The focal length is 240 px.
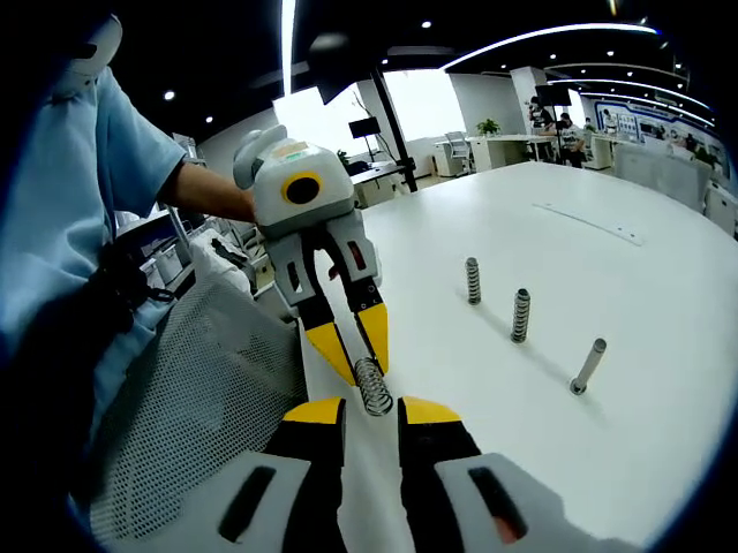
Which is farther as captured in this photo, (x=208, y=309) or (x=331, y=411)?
(x=208, y=309)

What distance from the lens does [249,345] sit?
0.26 m

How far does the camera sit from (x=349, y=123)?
3.44 m

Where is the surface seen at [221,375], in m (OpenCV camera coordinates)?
(-0.153, 0.090, 0.200)

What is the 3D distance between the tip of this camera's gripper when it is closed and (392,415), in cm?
8.6

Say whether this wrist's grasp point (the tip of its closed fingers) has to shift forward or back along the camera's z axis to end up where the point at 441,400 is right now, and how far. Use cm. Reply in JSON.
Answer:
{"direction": "forward", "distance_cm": 6.6}

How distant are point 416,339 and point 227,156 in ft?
16.16

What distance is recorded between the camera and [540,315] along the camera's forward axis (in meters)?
0.23

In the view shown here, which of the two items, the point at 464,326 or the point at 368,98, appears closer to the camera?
the point at 464,326

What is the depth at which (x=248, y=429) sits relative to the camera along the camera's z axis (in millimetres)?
175

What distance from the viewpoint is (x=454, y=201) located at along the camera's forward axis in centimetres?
63.6

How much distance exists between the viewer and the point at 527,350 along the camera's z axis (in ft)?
0.65

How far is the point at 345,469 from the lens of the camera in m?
0.16

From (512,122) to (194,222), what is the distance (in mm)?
6502

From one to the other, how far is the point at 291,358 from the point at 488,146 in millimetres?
3936

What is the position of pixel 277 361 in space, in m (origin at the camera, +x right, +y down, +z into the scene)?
(-0.120, 0.095, 0.278)

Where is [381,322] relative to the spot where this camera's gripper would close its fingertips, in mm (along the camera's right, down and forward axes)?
(1, -37, 39)

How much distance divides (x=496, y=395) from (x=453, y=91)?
5.75 meters

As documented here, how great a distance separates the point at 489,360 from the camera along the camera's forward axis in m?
0.21

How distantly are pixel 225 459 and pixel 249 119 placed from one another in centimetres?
499.7

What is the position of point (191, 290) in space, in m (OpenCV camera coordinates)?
(-0.214, 0.006, 0.230)

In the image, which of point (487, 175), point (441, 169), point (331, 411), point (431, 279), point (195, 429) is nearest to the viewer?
point (331, 411)

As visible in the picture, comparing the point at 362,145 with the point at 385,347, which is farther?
the point at 362,145

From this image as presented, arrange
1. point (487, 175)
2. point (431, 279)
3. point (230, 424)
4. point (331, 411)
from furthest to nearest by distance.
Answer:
point (487, 175)
point (431, 279)
point (230, 424)
point (331, 411)

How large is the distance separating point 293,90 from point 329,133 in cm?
115.8

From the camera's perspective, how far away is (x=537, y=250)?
1.066 feet

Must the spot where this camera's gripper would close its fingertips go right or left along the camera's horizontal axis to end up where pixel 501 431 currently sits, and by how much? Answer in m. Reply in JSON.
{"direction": "right", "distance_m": 0.096}
